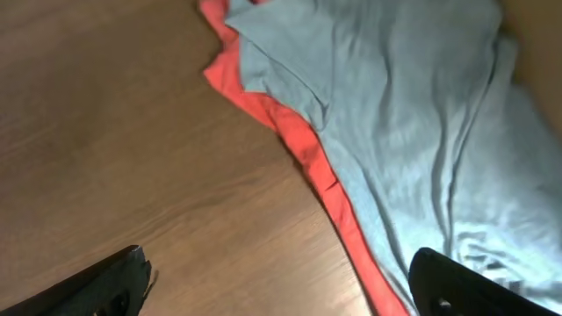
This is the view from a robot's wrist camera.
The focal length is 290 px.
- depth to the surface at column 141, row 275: 9.2 centimeters
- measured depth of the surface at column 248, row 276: 35.0 centimeters
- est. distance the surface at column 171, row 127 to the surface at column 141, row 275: 29.0 centimeters
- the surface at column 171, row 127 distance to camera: 35.8 centimeters
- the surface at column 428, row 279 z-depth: 8.5 centimeters
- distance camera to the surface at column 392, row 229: 37.0 centimeters
